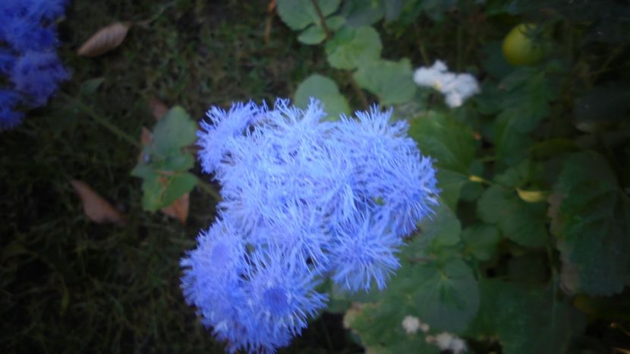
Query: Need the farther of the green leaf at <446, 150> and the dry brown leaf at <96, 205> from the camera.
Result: dry brown leaf
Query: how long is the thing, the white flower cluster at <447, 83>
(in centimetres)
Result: 4.4
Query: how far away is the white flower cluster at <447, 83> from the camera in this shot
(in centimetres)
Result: 45.9
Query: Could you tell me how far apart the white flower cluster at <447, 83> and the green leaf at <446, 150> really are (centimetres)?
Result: 7.0
